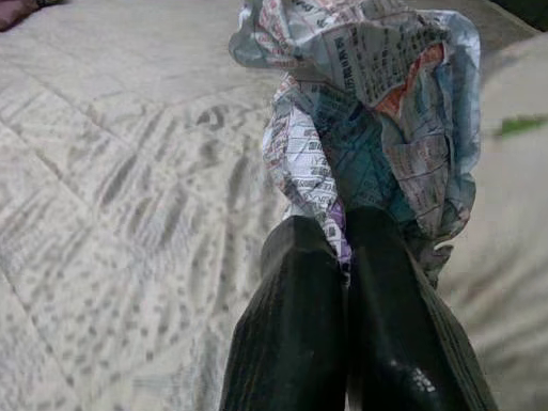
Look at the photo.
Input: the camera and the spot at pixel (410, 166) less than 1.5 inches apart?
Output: Nope.
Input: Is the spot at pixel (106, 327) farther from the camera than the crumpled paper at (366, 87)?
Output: Yep.
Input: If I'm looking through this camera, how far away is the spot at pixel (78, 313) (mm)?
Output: Roughly 368 millimetres.
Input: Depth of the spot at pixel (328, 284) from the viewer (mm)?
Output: Roughly 66 millimetres.
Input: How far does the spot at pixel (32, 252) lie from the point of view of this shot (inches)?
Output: Roughly 16.9 inches.
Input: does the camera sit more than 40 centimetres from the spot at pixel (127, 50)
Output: Yep.
